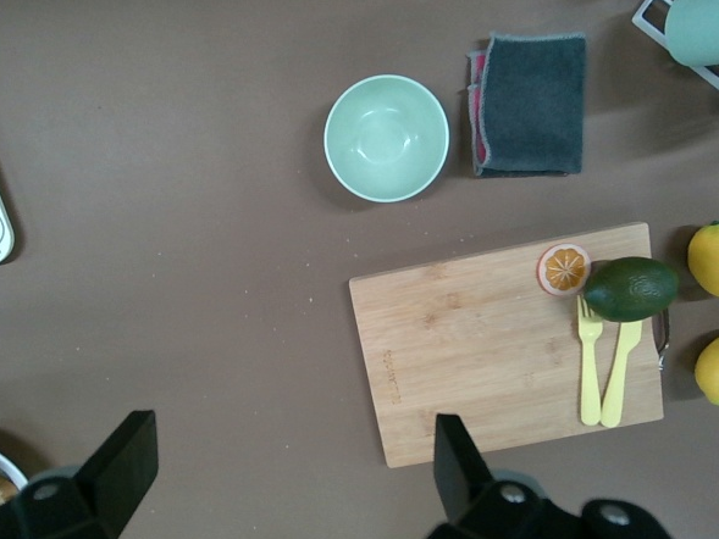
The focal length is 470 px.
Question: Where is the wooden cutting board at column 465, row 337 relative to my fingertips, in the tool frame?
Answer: 165 mm to the right, then 77 mm down, then 358 mm forward.

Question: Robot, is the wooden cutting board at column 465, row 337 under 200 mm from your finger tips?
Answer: No.

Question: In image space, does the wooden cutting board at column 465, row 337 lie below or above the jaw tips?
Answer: Above.

